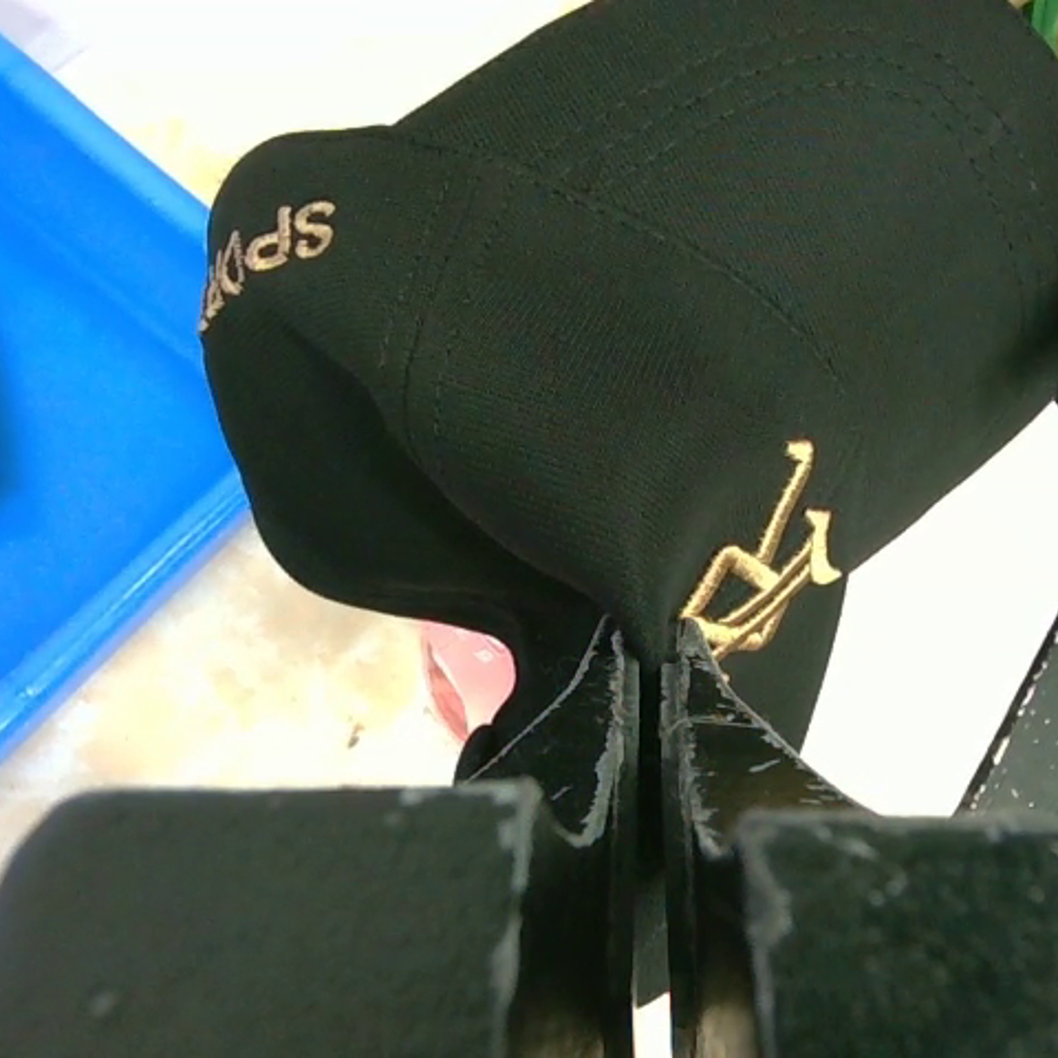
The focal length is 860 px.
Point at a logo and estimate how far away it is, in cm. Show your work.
Pixel: (300, 236)
Opposite edges: (205, 290), (334, 205)
Span in pixels = sqrt((334 - 205)^2 + (290 - 205)^2) = 154 px
Real span: about 2.6 cm
Depth = focal length * real span / span in pixels = 860 * 2.6 / 154 = 14.5 cm
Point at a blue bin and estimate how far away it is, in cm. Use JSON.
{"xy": [71, 254], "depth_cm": 48.7}
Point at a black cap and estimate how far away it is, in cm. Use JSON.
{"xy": [629, 336], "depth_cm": 13.7}
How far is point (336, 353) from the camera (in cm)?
13.2
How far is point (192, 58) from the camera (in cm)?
54.5
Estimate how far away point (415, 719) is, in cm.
48.6
